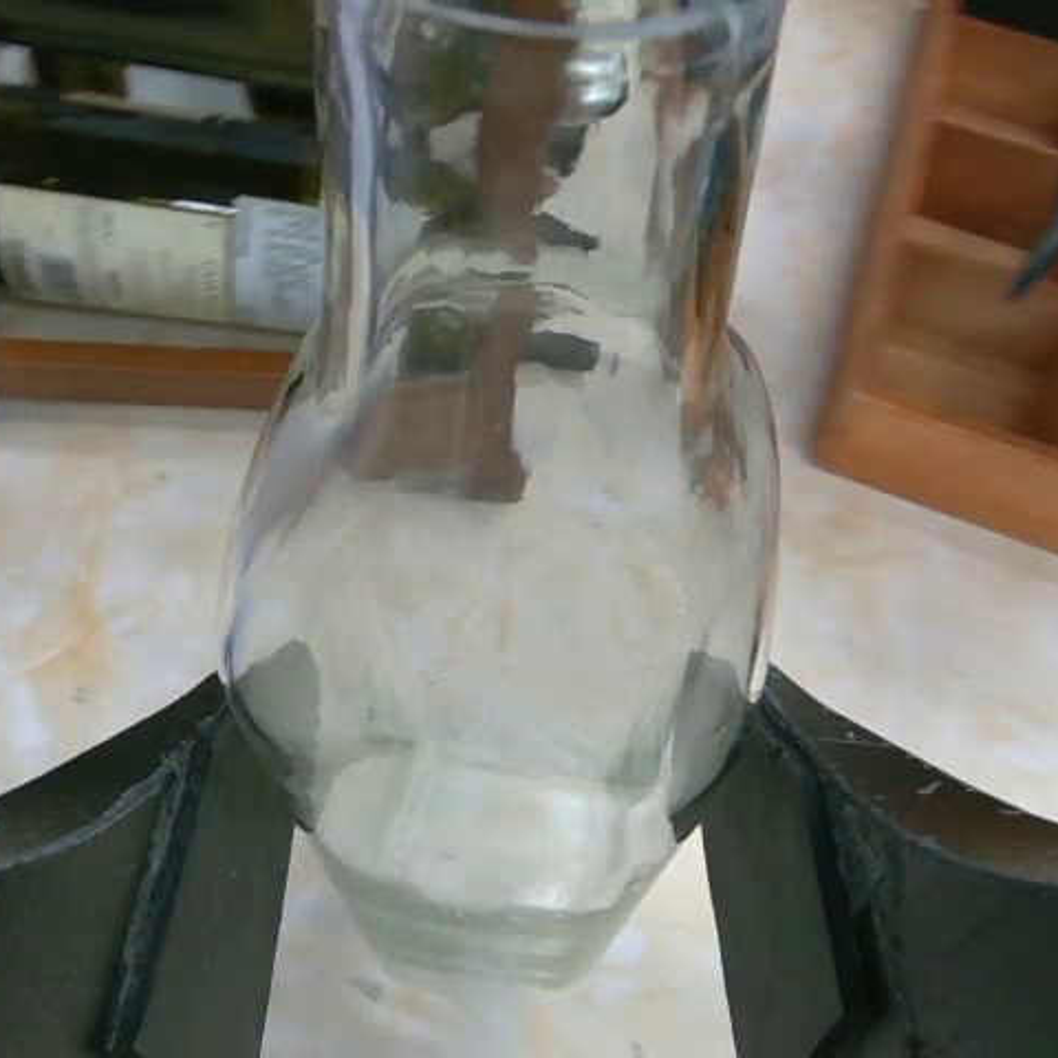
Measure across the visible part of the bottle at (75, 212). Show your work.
True span ≈ 7.3 cm
Edges: (63, 304), (92, 98)
Span in the image = √((92 − 63)² + (304 − 98)²) = 208 px
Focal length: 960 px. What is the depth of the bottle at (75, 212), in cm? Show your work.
Depth = focal length × true span / span in the image = 960 × 7.3 / 208 = 33.7 cm
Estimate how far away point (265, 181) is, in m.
0.33
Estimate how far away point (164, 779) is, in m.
0.09
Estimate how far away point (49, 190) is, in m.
0.32
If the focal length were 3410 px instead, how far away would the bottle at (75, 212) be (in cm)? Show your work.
Depth = focal length × true span / span in the image = 3410 × 7.3 / 208 = 119.7 cm
